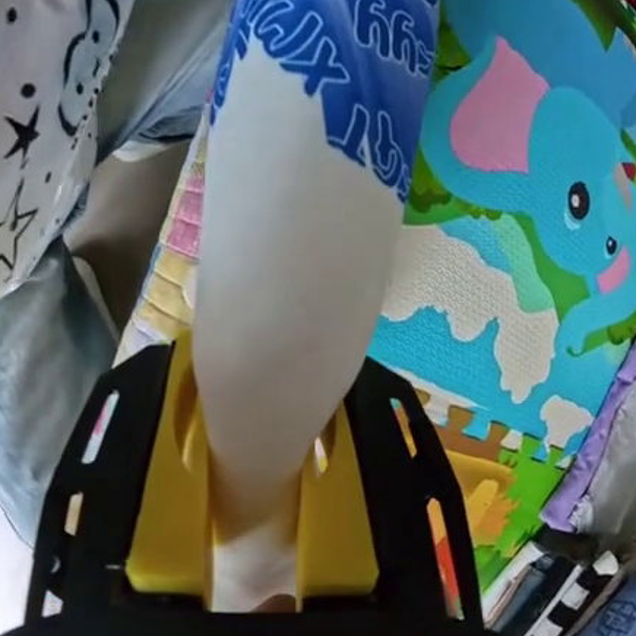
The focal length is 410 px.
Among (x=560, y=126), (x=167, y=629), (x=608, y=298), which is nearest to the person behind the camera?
(x=167, y=629)

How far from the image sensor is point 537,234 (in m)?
0.54

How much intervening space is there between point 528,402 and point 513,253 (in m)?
0.24

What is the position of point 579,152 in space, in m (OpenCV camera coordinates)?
(0.406, -0.251, 0.542)

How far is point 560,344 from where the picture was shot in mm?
603

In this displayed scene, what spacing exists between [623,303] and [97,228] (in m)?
1.20

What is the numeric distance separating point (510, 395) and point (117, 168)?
40.46 inches

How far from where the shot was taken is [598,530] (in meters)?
0.69

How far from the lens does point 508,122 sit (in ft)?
1.59

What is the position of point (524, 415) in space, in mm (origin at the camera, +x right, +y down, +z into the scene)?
(332, 149, 606)

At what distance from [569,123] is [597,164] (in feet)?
0.29

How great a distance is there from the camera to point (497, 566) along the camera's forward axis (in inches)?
27.35

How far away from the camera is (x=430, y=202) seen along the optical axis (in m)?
0.47

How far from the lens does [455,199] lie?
18.85 inches

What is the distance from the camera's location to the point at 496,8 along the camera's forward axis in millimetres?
444

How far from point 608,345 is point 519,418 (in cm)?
24.4

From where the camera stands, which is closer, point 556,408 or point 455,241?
point 455,241

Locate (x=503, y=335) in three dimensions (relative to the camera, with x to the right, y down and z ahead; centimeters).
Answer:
(26.1, 2.2, 55.1)

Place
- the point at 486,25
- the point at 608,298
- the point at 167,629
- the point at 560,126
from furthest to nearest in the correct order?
the point at 608,298 → the point at 560,126 → the point at 486,25 → the point at 167,629

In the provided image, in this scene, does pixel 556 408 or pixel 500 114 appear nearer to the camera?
pixel 500 114

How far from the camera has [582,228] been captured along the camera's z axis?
0.57 metres

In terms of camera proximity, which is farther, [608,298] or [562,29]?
[608,298]

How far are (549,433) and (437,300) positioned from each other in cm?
36.4
